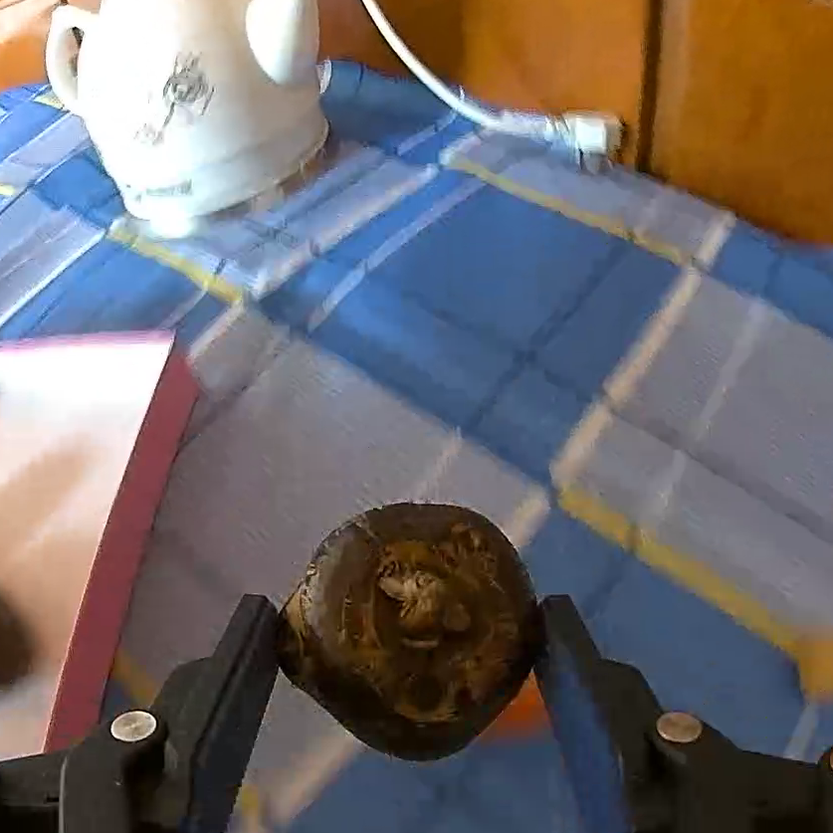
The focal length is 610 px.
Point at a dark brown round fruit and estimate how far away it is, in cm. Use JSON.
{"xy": [410, 631], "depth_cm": 9.8}
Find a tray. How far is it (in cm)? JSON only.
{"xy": [129, 507], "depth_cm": 21.4}
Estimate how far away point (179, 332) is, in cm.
29.5
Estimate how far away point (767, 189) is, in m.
0.301
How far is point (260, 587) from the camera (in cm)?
21.6
